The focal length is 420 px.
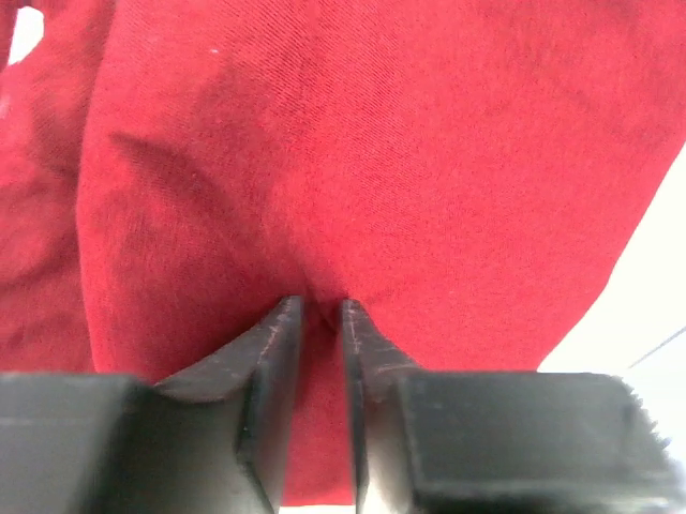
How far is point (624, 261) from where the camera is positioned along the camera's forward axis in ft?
0.68

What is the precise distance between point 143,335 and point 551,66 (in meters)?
0.15

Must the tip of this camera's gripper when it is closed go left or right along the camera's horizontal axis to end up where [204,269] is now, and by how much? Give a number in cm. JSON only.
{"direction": "left", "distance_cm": 3.3}

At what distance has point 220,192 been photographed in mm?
119

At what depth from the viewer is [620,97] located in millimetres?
141

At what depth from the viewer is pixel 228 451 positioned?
66mm

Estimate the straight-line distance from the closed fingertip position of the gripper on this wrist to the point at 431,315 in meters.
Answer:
0.04

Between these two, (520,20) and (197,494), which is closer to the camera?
(197,494)

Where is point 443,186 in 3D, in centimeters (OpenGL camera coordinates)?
(3.6, 2.5, -13.9)

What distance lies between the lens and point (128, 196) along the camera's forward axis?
0.11 m

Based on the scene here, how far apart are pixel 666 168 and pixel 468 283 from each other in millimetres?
86

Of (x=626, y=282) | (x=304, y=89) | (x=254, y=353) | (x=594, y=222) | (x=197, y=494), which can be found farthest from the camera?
(x=626, y=282)

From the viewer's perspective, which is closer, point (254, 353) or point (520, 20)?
point (254, 353)

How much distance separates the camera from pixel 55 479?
0.104 feet

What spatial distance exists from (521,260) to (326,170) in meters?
0.08

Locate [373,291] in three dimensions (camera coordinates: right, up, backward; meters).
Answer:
(0.014, -0.011, -0.150)

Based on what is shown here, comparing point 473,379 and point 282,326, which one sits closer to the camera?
point 473,379

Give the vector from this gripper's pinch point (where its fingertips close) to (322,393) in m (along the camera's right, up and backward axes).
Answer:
(0.001, -0.032, -0.005)

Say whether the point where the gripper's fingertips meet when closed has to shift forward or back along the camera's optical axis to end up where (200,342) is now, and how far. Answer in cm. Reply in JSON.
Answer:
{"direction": "back", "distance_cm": 2.0}

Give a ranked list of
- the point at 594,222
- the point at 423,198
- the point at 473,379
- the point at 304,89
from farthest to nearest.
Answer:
the point at 594,222 → the point at 423,198 → the point at 304,89 → the point at 473,379

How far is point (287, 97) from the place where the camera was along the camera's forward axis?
0.374 feet

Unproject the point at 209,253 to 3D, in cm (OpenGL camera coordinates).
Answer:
(-3.6, 0.2, -12.2)

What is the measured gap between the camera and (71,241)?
12.0 cm

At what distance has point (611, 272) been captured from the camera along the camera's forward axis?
173mm

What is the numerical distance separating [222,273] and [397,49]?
8.2 centimetres

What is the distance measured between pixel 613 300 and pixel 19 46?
261 millimetres

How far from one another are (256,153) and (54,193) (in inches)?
2.22
